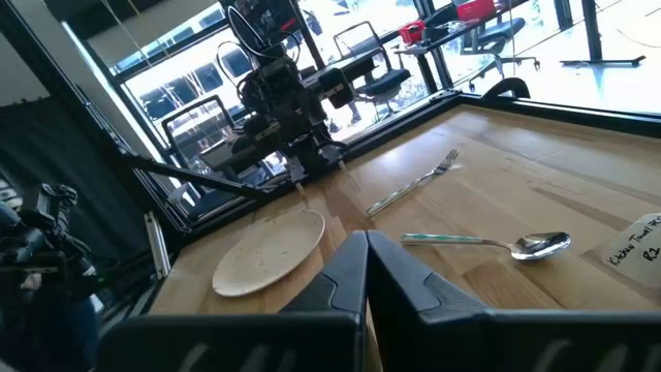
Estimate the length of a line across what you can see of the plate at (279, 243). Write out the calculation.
Real size ≈ 20.5 cm
Edge pixels: (214, 288), (321, 216)
Apparent size = sqrt((321 - 214)^2 + (288 - 216)^2) = 129 px
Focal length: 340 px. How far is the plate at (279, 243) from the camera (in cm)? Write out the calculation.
Depth = focal length * real size / apparent size = 340 * 20.5 / 129 = 54.0 cm
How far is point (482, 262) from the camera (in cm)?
33.3
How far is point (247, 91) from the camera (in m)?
0.585
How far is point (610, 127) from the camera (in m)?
0.429
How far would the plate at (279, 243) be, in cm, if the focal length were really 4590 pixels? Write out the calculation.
Depth = focal length * real size / apparent size = 4590 * 20.5 / 129 = 729.4 cm
